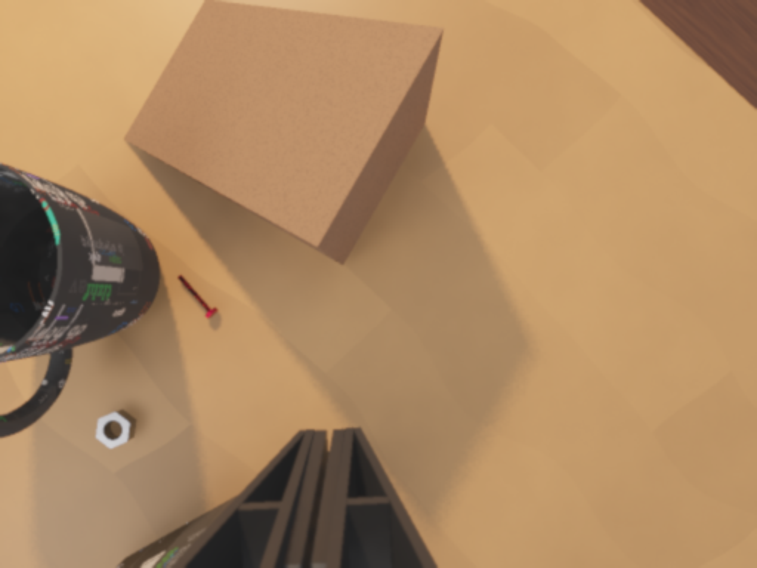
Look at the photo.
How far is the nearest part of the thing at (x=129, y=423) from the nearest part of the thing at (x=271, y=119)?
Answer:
122 mm
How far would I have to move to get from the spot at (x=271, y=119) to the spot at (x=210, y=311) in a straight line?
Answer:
108 mm
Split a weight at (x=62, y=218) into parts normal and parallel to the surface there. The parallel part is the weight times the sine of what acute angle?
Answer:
90 degrees
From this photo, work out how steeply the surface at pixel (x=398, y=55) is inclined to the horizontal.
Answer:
38 degrees
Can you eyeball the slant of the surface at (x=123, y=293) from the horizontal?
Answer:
87 degrees
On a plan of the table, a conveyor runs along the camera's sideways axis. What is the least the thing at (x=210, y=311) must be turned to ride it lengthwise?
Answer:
48 degrees
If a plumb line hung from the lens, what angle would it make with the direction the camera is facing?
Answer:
2 degrees
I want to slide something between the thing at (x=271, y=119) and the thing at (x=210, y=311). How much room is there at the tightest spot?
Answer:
46 mm
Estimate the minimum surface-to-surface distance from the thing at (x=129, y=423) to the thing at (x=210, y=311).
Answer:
65 mm
